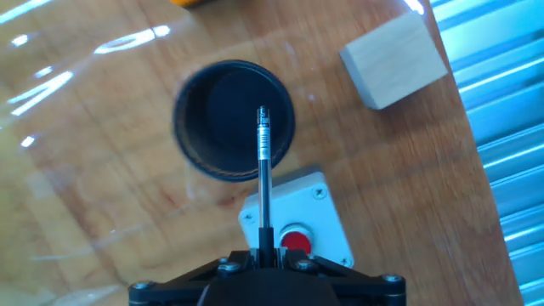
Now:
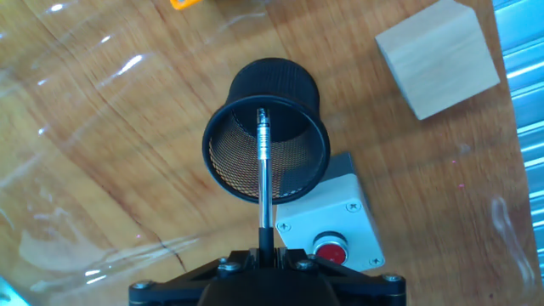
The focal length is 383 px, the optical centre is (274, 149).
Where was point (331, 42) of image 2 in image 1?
[300, 55]
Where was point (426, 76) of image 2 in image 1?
[382, 66]
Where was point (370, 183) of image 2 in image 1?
[340, 200]
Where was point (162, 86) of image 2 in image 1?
[142, 92]
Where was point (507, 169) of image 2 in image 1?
[473, 187]
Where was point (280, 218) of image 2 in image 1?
[246, 209]
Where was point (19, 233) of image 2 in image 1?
out of view
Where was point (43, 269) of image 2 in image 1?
out of view
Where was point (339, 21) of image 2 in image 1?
[307, 37]
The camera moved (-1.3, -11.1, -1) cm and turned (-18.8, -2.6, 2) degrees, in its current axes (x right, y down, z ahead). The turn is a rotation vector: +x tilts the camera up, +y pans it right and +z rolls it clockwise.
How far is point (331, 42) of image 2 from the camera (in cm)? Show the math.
Same point in image 1: (300, 55)
Lens distortion: small
Corrected for the turn = (300, 55) rotated by (18.8, 2.6, -2) degrees = (317, -98)
Shift in y = -98 − 42 = -140 px
Pixels from centre = -98 − 149 = -247 px
Depth = (focal length × move down − pixels from centre × move ahead) / shift = (383 × (-11.1) − (-247) × (-1)) / (-140) = (-4251.3 − 247) / (-140) = -4498.3 / (-140) = 32.1 cm
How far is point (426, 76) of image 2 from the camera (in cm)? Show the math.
Same point in image 1: (382, 66)
Lens distortion: small
Corrected for the turn = (382, 66) rotated by (18.8, 2.6, -2) degrees = (412, -89)
Shift in y = -89 − 76 = -165 px
Pixels from centre = -89 − 149 = -238 px
Depth = (focal length × move down − pixels from centre × move ahead) / shift = (383 × (-11.1) − (-238) × (-1)) / (-165) = (-4251.3 − 238) / (-165) = -4489.3 / (-165) = 27.2 cm
